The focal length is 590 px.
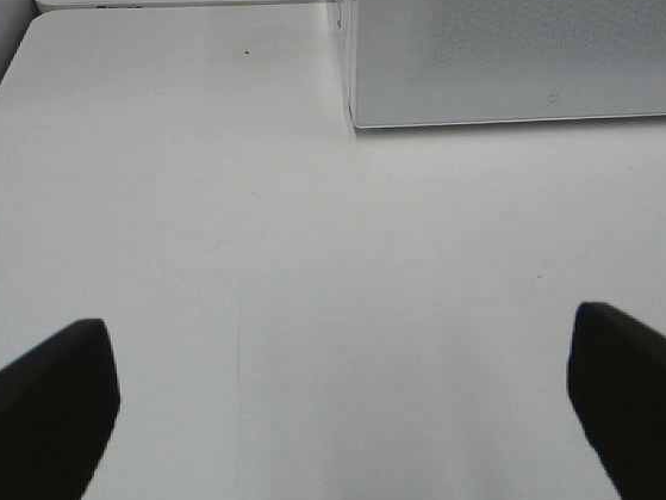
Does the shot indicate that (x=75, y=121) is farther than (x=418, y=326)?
Yes

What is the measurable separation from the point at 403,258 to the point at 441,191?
0.258 ft

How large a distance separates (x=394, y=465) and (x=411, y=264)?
0.487 ft

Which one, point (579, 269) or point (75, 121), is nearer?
point (579, 269)

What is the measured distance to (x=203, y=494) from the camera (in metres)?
0.343

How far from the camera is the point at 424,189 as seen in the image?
1.608 ft

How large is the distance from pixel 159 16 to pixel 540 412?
58.0cm

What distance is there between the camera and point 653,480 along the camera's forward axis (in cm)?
9.6

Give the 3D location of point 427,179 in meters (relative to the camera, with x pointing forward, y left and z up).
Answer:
(0.497, -0.080, 0.060)

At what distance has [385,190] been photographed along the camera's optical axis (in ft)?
1.611

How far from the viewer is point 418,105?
503 millimetres

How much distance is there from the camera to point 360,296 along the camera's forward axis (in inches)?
16.71

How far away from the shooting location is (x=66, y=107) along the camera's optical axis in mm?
570

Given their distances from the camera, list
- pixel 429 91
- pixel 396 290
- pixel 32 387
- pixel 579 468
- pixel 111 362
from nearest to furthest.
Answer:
pixel 32 387
pixel 111 362
pixel 579 468
pixel 396 290
pixel 429 91

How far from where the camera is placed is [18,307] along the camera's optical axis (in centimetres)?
42.5

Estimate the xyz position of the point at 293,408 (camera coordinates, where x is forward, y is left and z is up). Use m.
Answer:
(0.373, 0.024, -0.099)

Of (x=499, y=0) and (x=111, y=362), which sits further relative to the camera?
(x=499, y=0)

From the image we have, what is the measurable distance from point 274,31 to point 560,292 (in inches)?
16.63

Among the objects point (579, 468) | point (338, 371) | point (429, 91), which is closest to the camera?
point (579, 468)

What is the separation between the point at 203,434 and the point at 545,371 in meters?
0.219

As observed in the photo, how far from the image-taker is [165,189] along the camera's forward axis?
49.8cm

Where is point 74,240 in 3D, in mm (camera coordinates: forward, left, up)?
(464, 201, 8)

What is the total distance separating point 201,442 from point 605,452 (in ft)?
0.958
